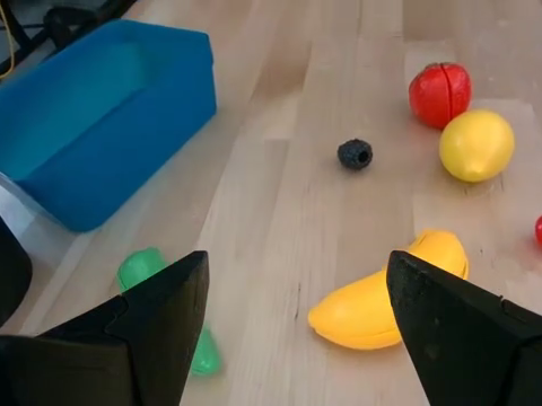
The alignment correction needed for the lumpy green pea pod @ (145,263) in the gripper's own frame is 8.0 centimetres left and 4.6 centimetres down.
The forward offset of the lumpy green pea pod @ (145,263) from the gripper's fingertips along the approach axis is 8.7 centimetres.
